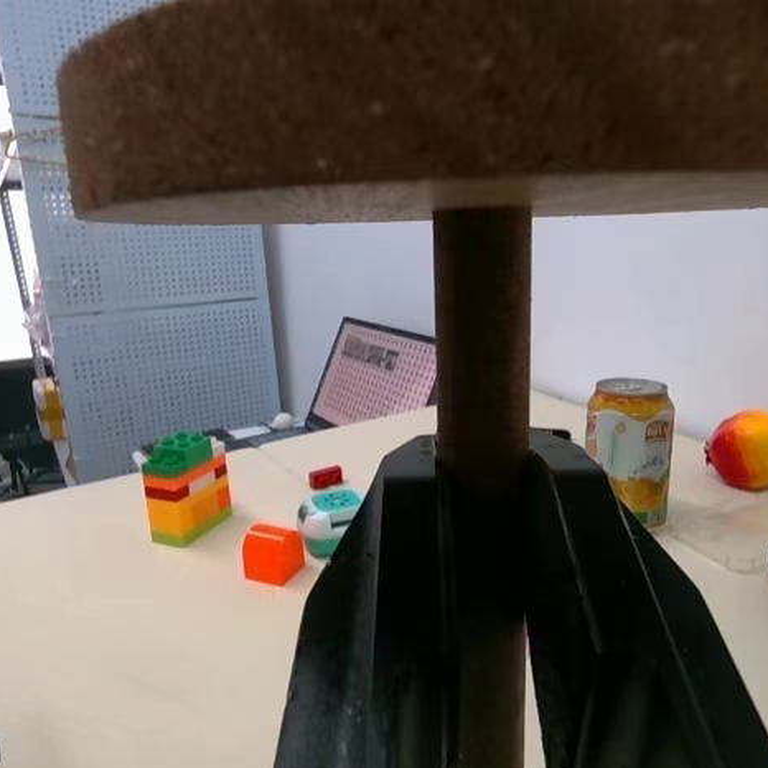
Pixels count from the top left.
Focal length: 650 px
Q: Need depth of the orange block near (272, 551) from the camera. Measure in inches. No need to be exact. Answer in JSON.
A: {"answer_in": 18}
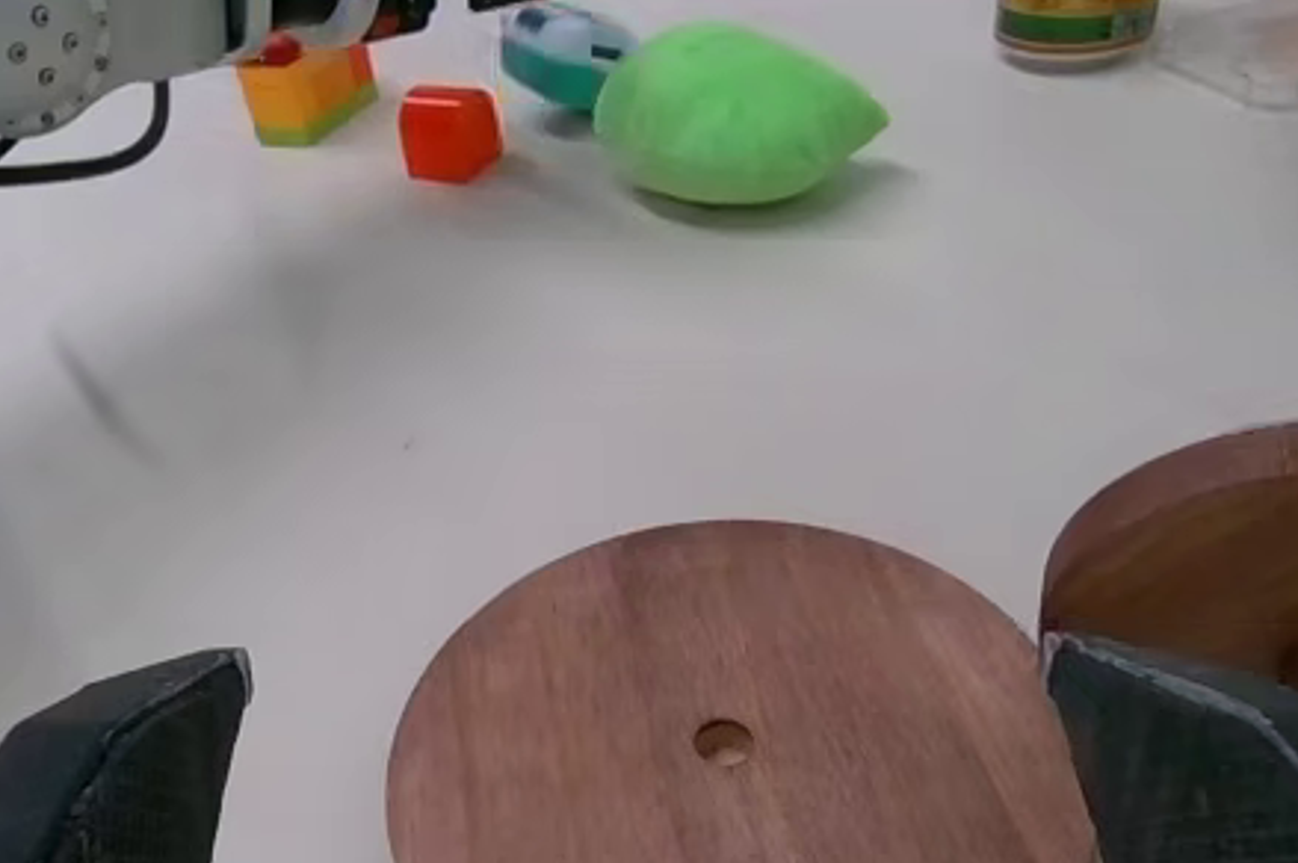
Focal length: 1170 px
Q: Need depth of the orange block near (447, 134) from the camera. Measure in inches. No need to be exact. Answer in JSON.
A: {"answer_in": 18}
